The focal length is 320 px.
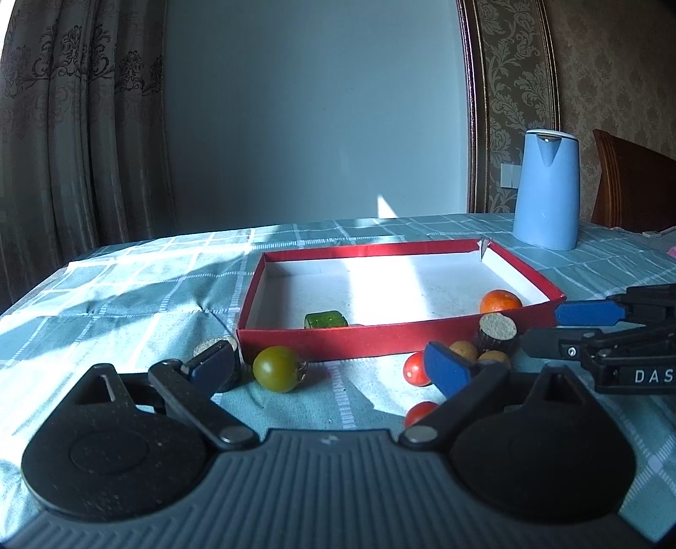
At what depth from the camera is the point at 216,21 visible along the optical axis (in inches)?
37.99

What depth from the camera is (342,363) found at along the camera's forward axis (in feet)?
0.800

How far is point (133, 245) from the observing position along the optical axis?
593 millimetres

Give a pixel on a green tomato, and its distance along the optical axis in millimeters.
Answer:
(278, 368), 203 millimeters

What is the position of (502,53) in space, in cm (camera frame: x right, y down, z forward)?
(63.7, -78.6, 82.5)

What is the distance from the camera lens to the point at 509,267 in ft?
1.191

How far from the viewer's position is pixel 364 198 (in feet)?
3.867

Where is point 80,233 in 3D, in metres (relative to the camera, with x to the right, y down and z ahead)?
(-0.722, -0.099, 0.699)

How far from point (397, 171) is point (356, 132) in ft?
0.698

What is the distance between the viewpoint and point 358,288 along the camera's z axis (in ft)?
1.199

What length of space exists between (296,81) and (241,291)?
998mm

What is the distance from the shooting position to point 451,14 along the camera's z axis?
2.810ft

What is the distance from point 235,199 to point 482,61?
1101 mm

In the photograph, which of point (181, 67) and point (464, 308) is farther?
point (181, 67)

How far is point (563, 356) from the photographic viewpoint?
13.7 centimetres

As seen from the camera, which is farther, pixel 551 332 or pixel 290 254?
pixel 290 254

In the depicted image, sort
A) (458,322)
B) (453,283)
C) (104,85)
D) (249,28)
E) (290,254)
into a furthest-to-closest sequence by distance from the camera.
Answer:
(249,28)
(104,85)
(290,254)
(453,283)
(458,322)

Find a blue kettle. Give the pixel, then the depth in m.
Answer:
(547, 190), 0.478 m

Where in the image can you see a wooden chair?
(630, 186)

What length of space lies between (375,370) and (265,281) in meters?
0.204

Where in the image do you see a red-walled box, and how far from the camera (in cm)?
(397, 340), 24.1 cm
